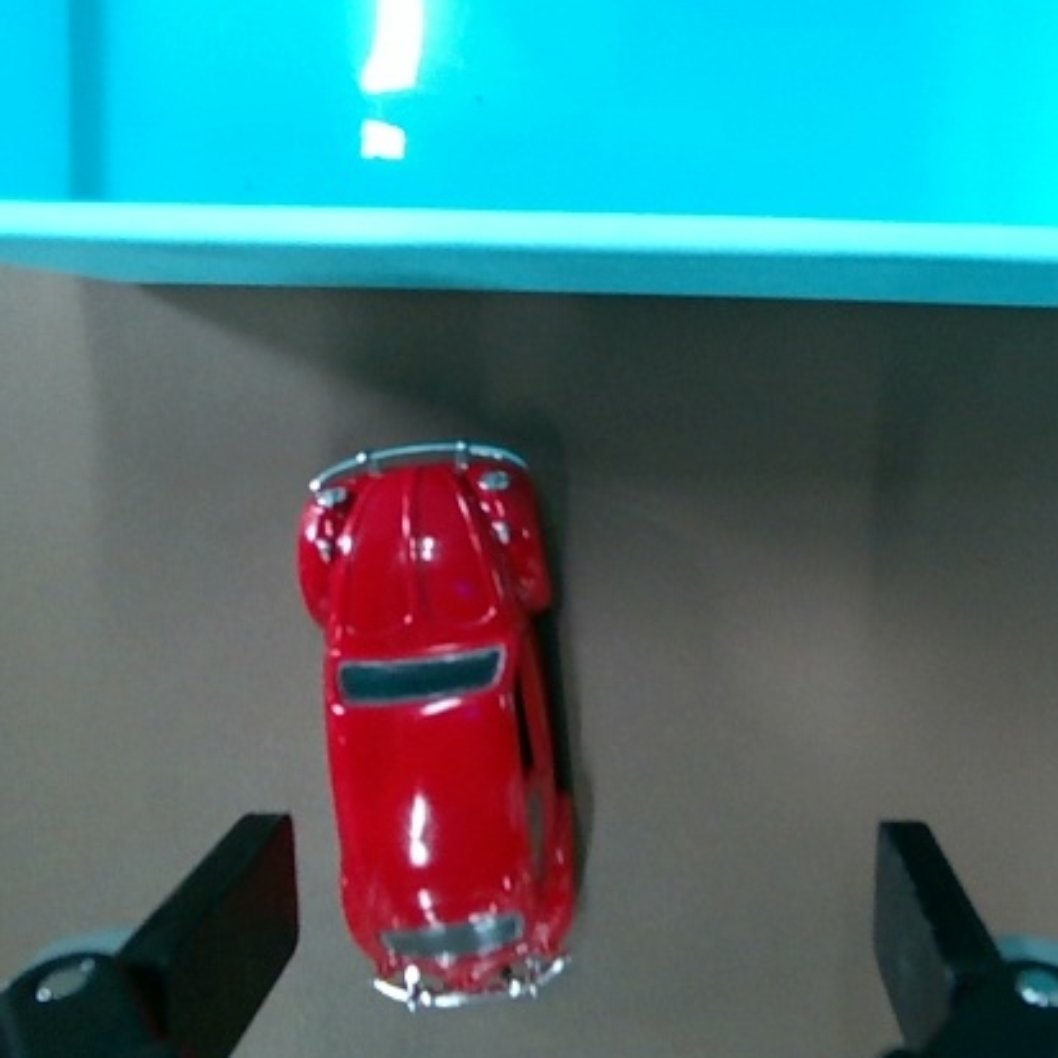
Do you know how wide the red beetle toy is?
4.4 cm
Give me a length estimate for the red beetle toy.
11.2 cm
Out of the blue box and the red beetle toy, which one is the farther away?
The red beetle toy
